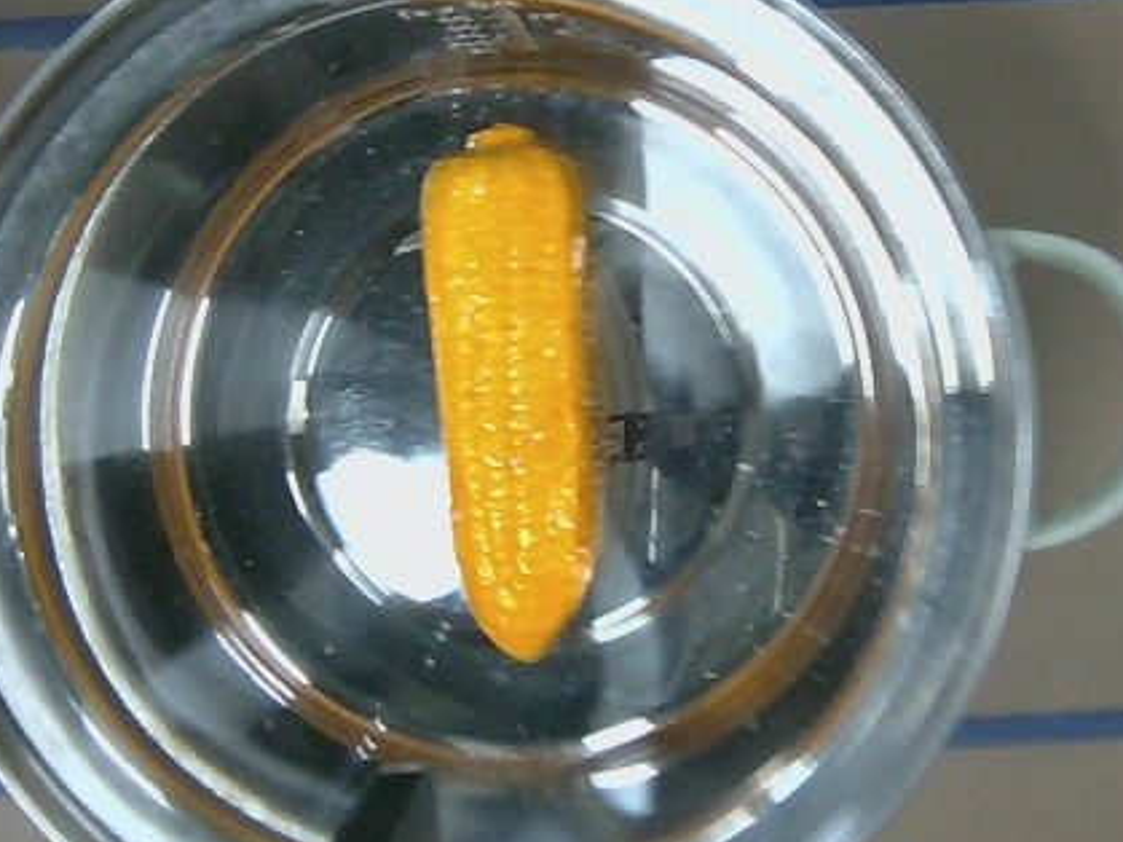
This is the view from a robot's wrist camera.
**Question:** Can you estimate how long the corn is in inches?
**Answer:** 5

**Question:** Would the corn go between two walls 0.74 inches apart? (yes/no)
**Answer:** No

